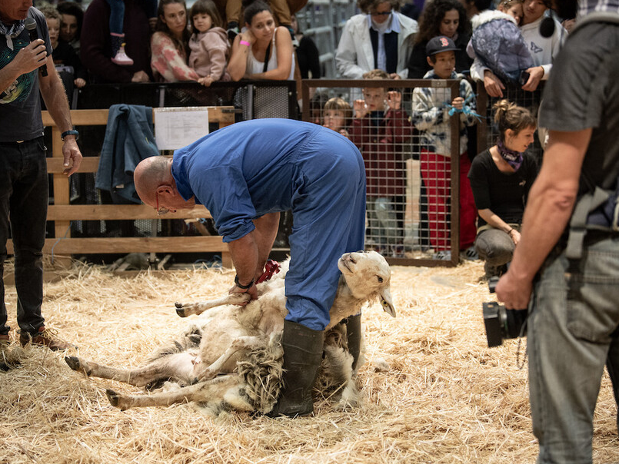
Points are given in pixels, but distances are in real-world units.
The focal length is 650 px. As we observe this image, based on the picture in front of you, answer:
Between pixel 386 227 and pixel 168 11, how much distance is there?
9.92 feet

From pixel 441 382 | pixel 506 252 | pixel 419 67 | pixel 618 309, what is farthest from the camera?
pixel 419 67

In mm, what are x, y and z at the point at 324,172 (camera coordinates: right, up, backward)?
(76, 294, -3177)

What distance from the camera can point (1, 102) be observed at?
12.7 ft

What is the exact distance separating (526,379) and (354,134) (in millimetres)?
3444

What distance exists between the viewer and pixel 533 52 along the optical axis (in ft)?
20.0

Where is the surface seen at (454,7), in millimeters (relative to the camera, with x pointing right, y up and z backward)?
(1475, 2282, -6539)

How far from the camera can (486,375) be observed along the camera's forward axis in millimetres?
3883

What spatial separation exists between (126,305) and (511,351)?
3.13m

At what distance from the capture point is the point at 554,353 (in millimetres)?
1974

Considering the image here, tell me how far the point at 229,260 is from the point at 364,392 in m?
3.02

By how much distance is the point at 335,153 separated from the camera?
3219mm

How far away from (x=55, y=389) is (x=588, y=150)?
300 centimetres

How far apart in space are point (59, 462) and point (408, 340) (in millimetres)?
2395

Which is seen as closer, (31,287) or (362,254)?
(362,254)

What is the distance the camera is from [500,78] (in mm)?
6061

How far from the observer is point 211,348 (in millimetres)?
3551

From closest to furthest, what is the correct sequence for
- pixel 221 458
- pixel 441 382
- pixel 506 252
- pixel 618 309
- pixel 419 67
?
1. pixel 618 309
2. pixel 221 458
3. pixel 441 382
4. pixel 506 252
5. pixel 419 67

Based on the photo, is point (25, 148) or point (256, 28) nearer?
point (25, 148)

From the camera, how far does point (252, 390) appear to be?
10.9 ft

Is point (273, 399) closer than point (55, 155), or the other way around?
point (273, 399)

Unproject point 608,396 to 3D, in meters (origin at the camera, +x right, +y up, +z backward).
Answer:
(1.63, -0.90, -3.53)

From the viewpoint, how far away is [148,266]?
6525 millimetres
